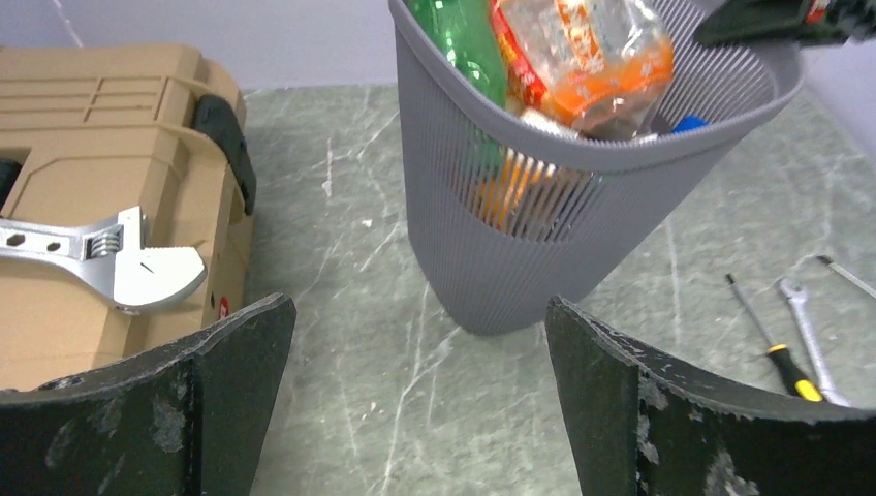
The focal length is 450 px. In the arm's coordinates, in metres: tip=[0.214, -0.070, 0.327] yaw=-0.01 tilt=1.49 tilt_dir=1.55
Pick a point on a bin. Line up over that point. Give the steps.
Bin: pixel (497, 269)
Spot straight below the gripper: (395, 464)
Error right in the image ≈ 0.069 m
Error up in the image ≈ 0.116 m
Image right, in the arm's axes = (cos(yaw), sin(yaw)) = (cos(-0.01), sin(-0.01)) = (1.000, -0.010)
Image up, in the arm's axes = (-sin(yaw), cos(yaw)) = (0.010, 1.000)
Move = error right × image right + error up × image up = 0.069 × (1.000, -0.010) + 0.116 × (0.010, 1.000) = (0.070, 0.115) m
Target = tip + move = (0.214, -0.070) + (0.070, 0.115) = (0.284, 0.045) m
Distance to move = √(0.070² + 0.115²) = 0.135 m
Lined up to begin with (within 0.02 m)? 0.135 ≥ 0.02, so no
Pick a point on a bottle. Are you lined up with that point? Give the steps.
Bottle: pixel (455, 20)
Spot straight below the gripper: (395, 464)
Error right in the image ≈ 0.020 m
Error up in the image ≈ 0.234 m
Image right, in the arm's axes = (cos(yaw), sin(yaw)) = (cos(-0.01), sin(-0.01)) = (1.000, -0.010)
Image up, in the arm's axes = (-sin(yaw), cos(yaw)) = (0.010, 1.000)
Move = error right × image right + error up × image up = 0.020 × (1.000, -0.010) + 0.234 × (0.010, 1.000) = (0.022, 0.234) m
Target = tip + move = (0.214, -0.070) + (0.022, 0.234) = (0.236, 0.164) m
Distance to move = √(0.022² + 0.234²) = 0.235 m
Lined up (within 0.02 m)? 0.235 ≥ 0.02, so no
